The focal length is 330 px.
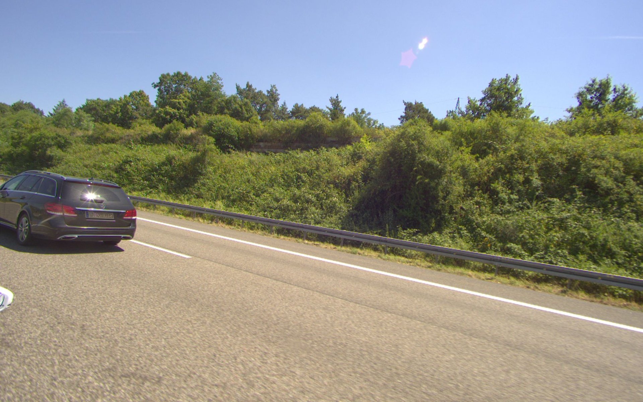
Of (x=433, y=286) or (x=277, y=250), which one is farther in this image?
(x=277, y=250)

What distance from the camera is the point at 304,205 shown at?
18.9 m

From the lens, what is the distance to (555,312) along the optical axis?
297 inches

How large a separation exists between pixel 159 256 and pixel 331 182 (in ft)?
45.0

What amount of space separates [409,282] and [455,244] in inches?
266

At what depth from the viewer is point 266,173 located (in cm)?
2503

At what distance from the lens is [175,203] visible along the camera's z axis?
907 inches

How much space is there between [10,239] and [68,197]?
251cm

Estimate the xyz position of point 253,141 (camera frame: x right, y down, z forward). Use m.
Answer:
(-6.83, -6.43, 32.51)

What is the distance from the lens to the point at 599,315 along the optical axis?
7503 mm

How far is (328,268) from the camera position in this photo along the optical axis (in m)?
8.91

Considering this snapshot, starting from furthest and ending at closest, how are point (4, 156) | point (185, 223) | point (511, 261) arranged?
point (4, 156), point (185, 223), point (511, 261)

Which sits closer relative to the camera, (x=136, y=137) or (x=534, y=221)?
(x=534, y=221)

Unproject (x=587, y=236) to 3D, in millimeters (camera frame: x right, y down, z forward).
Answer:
(10034, 951, 12516)

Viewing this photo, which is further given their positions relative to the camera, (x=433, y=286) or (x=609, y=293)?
(x=609, y=293)

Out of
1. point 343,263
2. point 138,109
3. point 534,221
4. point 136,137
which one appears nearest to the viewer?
point 343,263

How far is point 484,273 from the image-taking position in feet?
40.8

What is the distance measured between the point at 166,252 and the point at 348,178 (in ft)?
43.9

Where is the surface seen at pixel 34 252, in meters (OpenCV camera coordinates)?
(-5.44, 0.78, 6.25)

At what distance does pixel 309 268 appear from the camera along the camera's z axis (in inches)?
331

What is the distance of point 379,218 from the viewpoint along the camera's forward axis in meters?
17.8

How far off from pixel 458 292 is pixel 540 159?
42.0ft

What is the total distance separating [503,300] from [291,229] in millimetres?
11653
